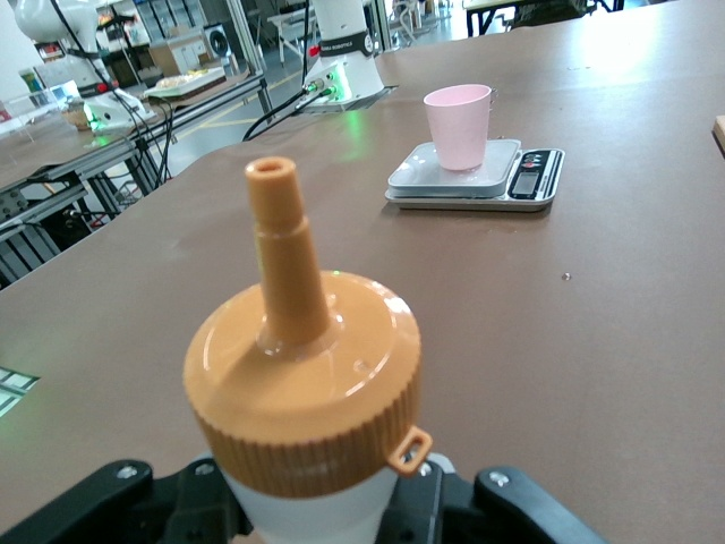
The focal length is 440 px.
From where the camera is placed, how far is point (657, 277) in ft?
1.20

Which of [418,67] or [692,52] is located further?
[418,67]

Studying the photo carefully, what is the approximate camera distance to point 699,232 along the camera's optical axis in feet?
1.32

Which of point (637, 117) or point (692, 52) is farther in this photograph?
point (692, 52)

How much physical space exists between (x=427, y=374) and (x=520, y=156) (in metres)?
0.37

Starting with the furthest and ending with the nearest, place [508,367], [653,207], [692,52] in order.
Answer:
1. [692,52]
2. [653,207]
3. [508,367]

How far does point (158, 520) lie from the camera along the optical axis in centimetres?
10.2

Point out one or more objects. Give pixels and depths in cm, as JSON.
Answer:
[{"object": "cup", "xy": [459, 125], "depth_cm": 48.8}]

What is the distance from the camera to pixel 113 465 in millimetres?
105

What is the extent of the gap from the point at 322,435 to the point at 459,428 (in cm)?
23.2

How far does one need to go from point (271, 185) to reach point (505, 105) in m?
0.85

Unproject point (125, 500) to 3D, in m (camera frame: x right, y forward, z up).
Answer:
(-0.055, 0.099, -0.052)

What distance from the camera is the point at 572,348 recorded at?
0.33m

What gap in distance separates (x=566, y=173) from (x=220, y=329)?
1.824ft

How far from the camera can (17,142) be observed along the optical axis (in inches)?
70.03

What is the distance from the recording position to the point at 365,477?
9.0cm

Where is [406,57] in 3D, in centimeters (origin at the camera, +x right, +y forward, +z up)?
(13.5, 145.1, 72.1)

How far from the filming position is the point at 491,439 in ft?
0.91
